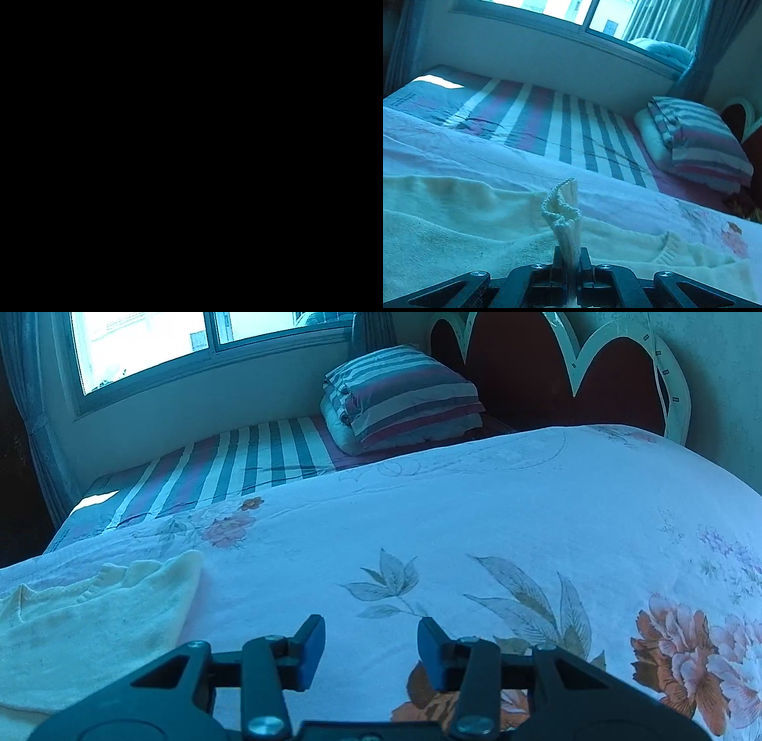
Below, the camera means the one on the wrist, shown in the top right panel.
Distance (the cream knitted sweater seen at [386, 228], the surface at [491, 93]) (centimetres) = 132.6
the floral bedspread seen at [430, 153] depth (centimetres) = 28.3
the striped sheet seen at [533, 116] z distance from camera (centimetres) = 129.1
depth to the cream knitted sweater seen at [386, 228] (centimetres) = 18.0
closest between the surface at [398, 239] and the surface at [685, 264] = surface at [398, 239]
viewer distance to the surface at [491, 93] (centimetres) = 141.8
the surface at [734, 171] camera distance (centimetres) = 120.4
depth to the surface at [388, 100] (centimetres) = 95.1
